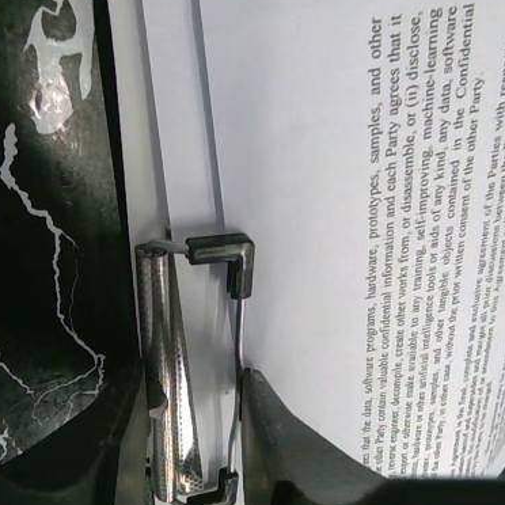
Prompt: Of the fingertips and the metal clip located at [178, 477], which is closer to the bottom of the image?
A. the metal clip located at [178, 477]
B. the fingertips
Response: A

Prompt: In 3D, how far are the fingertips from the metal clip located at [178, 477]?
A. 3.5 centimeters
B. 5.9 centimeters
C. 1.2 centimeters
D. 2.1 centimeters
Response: A

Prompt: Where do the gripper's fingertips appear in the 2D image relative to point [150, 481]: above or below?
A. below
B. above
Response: B

